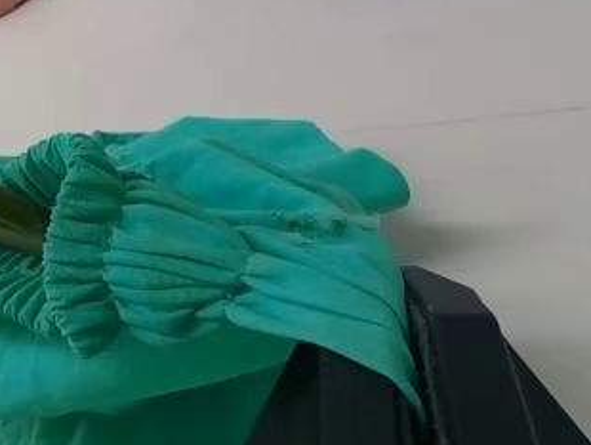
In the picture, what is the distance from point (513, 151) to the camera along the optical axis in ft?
0.93

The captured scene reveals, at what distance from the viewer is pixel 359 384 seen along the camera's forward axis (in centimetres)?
6.7

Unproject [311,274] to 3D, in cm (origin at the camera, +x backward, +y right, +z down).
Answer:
(-8.0, 0.2, 0.6)

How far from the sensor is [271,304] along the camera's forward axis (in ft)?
0.25

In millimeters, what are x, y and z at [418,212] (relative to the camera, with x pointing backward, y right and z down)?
(-280, 46, -3)

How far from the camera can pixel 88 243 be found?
8.9 centimetres

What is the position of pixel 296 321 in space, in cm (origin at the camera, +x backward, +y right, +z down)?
(-7.4, 0.0, 1.0)

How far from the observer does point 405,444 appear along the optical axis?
63mm

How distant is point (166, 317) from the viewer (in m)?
0.08

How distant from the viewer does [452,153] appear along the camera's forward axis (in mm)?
295

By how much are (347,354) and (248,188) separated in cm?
5.0

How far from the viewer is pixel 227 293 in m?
0.08

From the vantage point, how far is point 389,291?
79 mm
